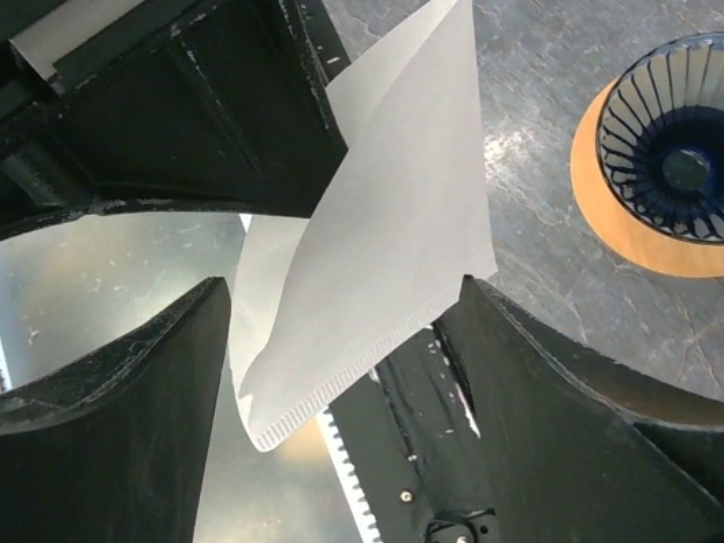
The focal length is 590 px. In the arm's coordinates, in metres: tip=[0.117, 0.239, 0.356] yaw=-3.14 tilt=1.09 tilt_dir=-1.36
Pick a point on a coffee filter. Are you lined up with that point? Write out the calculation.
Coffee filter: at (389, 248)
Spot straight below the gripper: (390, 296)
Error right in the picture ~ 0.003 m
Error up in the picture ~ 0.014 m
Picture right, in the arm's axes = (cos(yaw), sin(yaw)) = (cos(-3.14), sin(-3.14)) = (-1.000, -0.002)
Picture up, in the arm's axes = (-sin(yaw), cos(yaw)) = (0.002, -1.000)
Move = error right * picture right + error up * picture up = 0.003 * (-1.000, -0.002) + 0.014 * (0.002, -1.000) = (-0.003, -0.014) m
New position = tip + move = (0.117, 0.239) + (-0.003, -0.014) = (0.114, 0.225) m
Length of the move = sqrt((-0.003)**2 + (-0.014)**2) = 0.014 m
Lined up (within 0.02 m)? 0.014 < 0.02, so yes
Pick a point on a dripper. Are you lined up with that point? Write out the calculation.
Dripper: at (717, 138)
Spot straight below the gripper: (390, 296)
Error right in the picture ~ 0.129 m
Error up in the picture ~ 0.083 m
Picture right, in the arm's axes = (cos(yaw), sin(yaw)) = (cos(-3.14), sin(-3.14)) = (-1.000, -0.002)
Picture up, in the arm's axes = (-sin(yaw), cos(yaw)) = (0.002, -1.000)
Move = error right * picture right + error up * picture up = 0.129 * (-1.000, -0.002) + 0.083 * (0.002, -1.000) = (-0.129, -0.083) m
New position = tip + move = (0.117, 0.239) + (-0.129, -0.083) = (-0.012, 0.156) m
Length of the move = sqrt((-0.129)**2 + (-0.083)**2) = 0.153 m
Lined up (within 0.02 m)? 0.153 >= 0.02, so no
